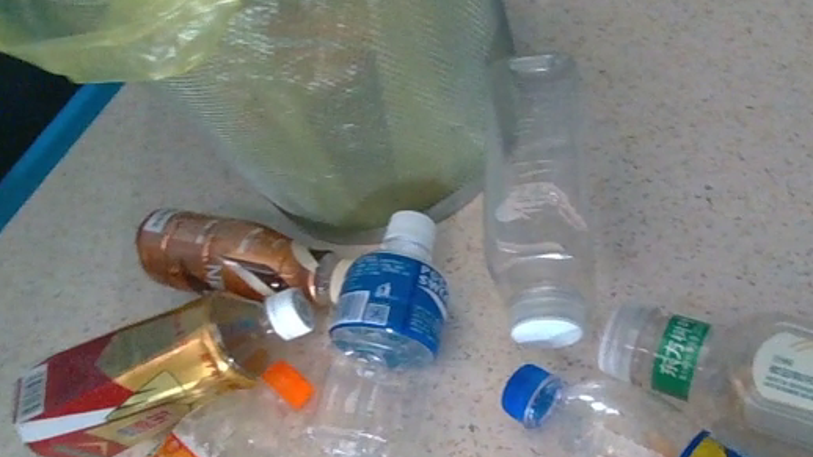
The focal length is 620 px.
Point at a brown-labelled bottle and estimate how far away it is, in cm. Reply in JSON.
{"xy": [198, 253], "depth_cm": 40.0}
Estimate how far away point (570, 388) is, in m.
0.317
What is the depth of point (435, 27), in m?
0.319
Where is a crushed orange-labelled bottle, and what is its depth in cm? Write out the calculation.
Position in the image: (281, 376)
Edges: (270, 365), (307, 401)
Size in pixels = √((307 - 270)² + (401 - 365)²) = 52 px
Actual size ≈ 3.1 cm
Depth = focal length × actual size / size in pixels = 620 × 3.1 / 52 = 37.0 cm
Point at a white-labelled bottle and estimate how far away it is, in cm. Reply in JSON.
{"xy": [540, 231], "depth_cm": 30.3}
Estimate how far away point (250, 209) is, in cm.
49.0
